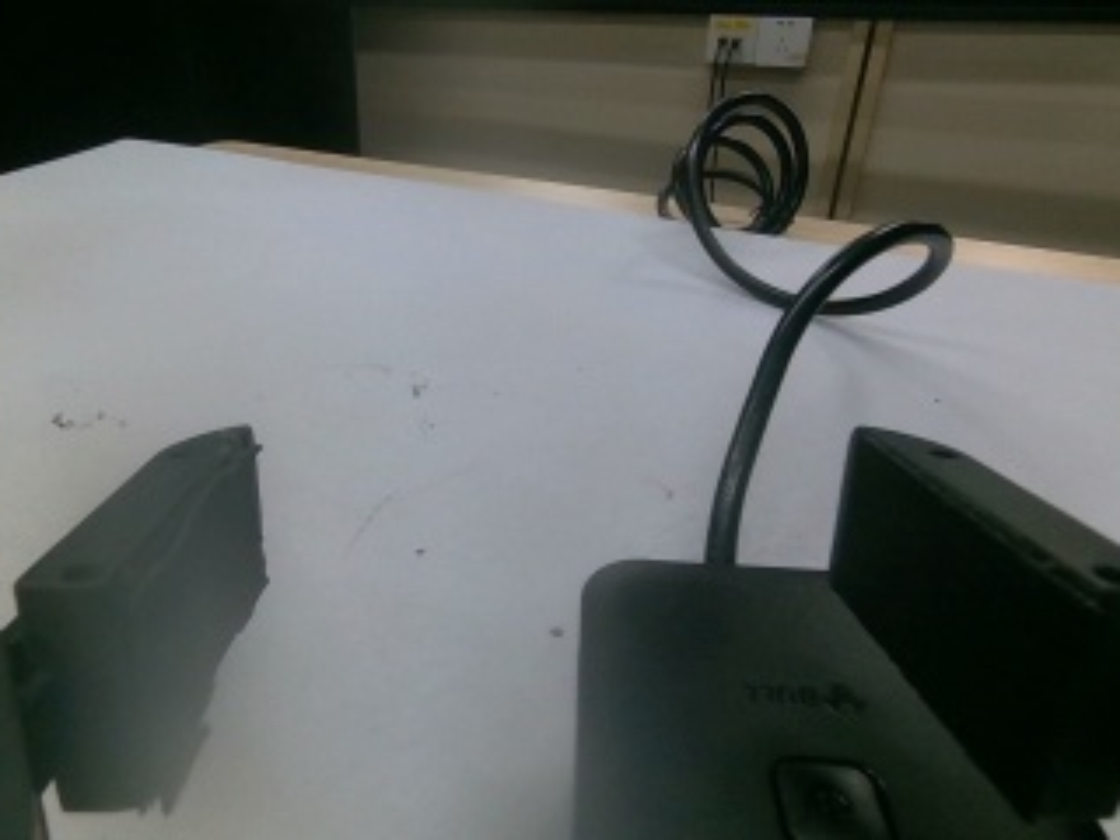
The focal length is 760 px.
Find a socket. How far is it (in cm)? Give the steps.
Pixel: (761, 40)
Endpoints: (709, 39), (810, 45)
Apparent span = sqrt((810 - 709)^2 + (45 - 39)^2) = 101 px
True span: about 17.1 cm
Depth = focal length * true span / apparent span = 760 * 17.1 / 101 = 128.7 cm
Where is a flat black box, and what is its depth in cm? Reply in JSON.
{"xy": [768, 719], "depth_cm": 9.7}
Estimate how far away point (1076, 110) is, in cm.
116.2
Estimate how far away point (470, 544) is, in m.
0.212
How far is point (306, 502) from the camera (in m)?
0.230
